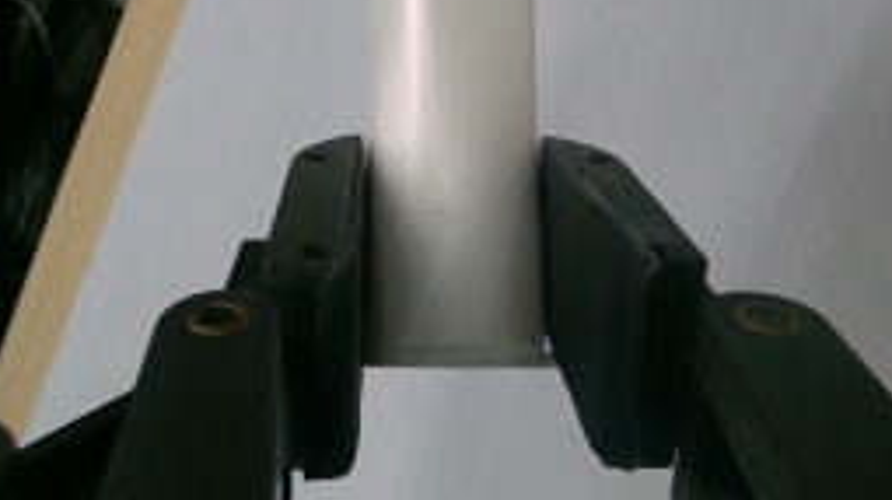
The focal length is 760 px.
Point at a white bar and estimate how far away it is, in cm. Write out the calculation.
Position in the image: (456, 225)
Edges: (379, 71), (533, 71)
Size in pixels = 533 − 379 = 154 px
Physical size ≈ 1.9 cm
Distance from the camera = focal length × physical size ÷ size in pixels = 760 × 1.9 ÷ 154 = 9.4 cm
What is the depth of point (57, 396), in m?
0.414
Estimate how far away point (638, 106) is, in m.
0.233
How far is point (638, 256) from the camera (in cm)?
7.0
